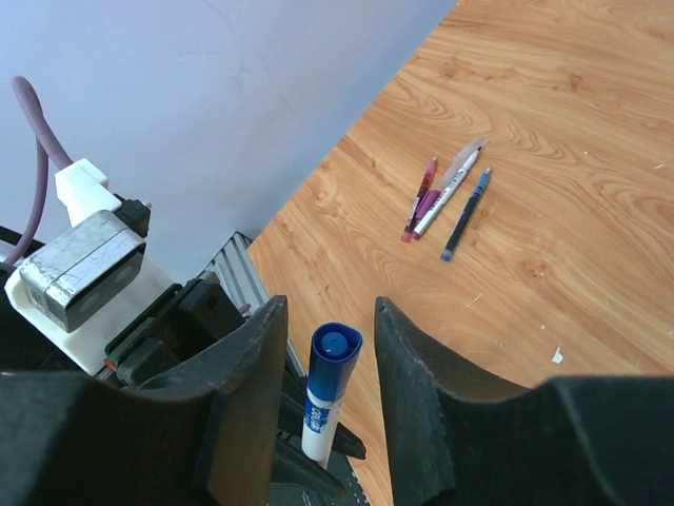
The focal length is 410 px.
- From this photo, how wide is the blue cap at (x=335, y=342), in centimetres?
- That'd be about 1.5 cm.
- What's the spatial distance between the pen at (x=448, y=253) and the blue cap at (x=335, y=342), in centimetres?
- Best guess: 34.6 cm.
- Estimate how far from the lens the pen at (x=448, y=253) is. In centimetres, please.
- About 45.3 cm.
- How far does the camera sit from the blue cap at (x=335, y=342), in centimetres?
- 13.3 cm.
